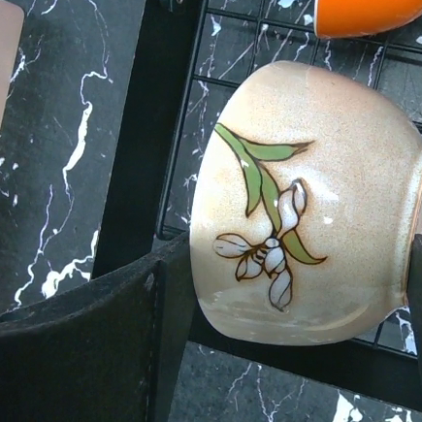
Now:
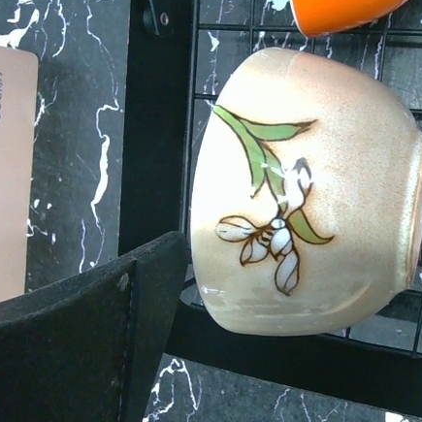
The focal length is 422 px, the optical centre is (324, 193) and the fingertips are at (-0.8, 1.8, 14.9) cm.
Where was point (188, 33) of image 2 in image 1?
[196, 15]
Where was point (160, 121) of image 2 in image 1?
[158, 96]
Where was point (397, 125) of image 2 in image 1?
[397, 145]
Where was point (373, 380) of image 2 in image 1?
[338, 365]
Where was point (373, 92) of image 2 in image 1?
[375, 111]
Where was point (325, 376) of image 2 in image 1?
[293, 358]
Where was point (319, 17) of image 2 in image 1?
[335, 26]
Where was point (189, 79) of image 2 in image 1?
[190, 60]
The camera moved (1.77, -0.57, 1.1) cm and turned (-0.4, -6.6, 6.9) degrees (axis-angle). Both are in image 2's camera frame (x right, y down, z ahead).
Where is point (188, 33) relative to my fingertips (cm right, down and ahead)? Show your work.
Match in image 1: (196, 15)
Lens distortion: small
With the camera's turn undone = (196, 15) rotated by (0.4, 6.6, -6.9) degrees = (227, 30)
Parallax in x = 227 - 188 = 39 px
Pixels from centre = 227 - 324 = -97 px
Depth = (focal length · move right - pixels from centre · move ahead) / parallax = (422 · 1.77 - (-97) · 1.1) / 39 = (746.94 - (-106.7)) / 39 = 853.64 / 39 = 21.9 cm
Right of the camera = (x - centre x) · depth / focal length = (188 - 324) · 21.9 / 422 = -7.1 cm
Down from the camera = (y - centre y) · depth / focal length = (33 - 193) · 21.9 / 422 = -8.3 cm
From the fingertips = (right, down, depth) - fingertips = (-7.1, -8.3, 21.9) - (-0.8, 1.8, 14.9) = (-6.3, -10.1, 7.0) cm
Between the fingers? no
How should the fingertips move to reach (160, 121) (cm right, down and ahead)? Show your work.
Match in image 1: (158, 96)
Lens distortion: small
With the camera's turn undone = (158, 96) rotated by (0.4, 6.6, -6.9) degrees = (202, 114)
Parallax in x = 202 - 160 = 42 px
Pixels from centre = 202 - 324 = -122 px
Depth = (focal length · move right - pixels from centre · move ahead) / parallax = (422 · 1.77 - (-122) · 1.1) / 42 = (746.94 - (-134.2)) / 42 = 881.14 / 42 = 21.0 cm
Right of the camera = (x - centre x) · depth / focal length = (160 - 324) · 21.0 / 422 = -8.2 cm
Down from the camera = (y - centre y) · depth / focal length = (121 - 193) · 21.0 / 422 = -3.6 cm
From the fingertips = (right, down, depth) - fingertips = (-8.2, -3.6, 21.0) - (-0.8, 1.8, 14.9) = (-7.4, -5.4, 6.1) cm
Between the fingers? no
